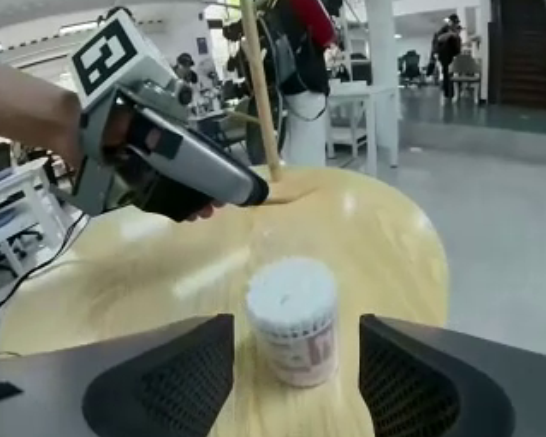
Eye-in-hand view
Judging from the image, how far is point (175, 249) from the container at (290, 328)?
Answer:
11.0 inches
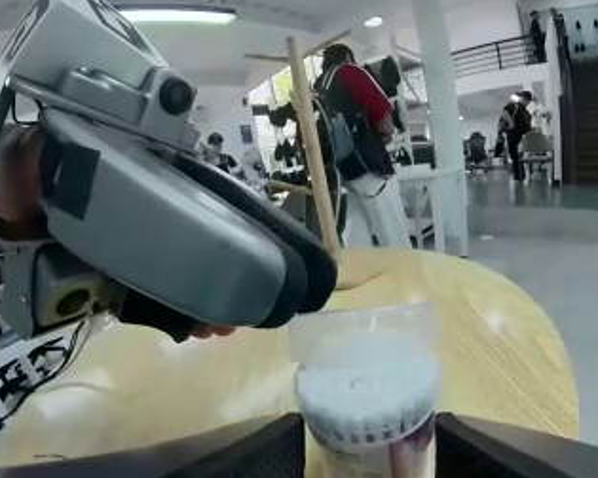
Judging from the image, how far is point (589, 370) from point (490, 310)?
Answer:
47.2 inches
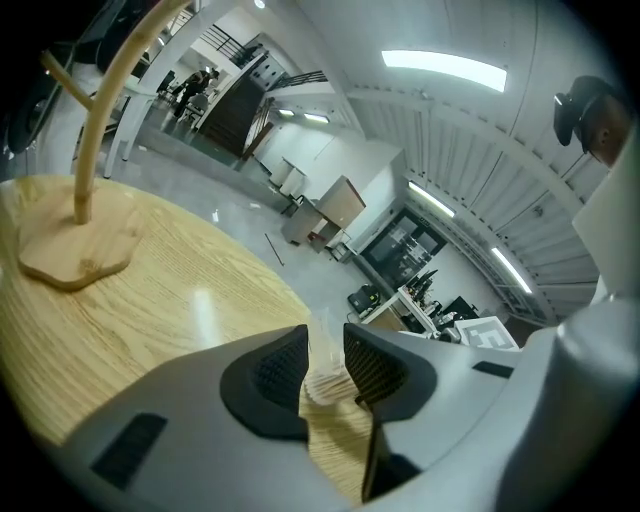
Judging from the image, how far is point (408, 161) from point (306, 203)?
Answer:
105.0 inches
